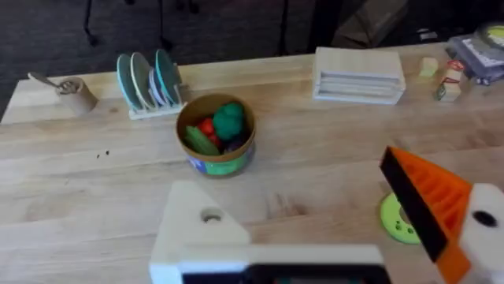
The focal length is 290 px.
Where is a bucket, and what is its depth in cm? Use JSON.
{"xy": [224, 165], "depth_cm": 49.1}
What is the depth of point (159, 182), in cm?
54.6
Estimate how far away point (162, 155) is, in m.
0.578
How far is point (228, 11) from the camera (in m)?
2.333
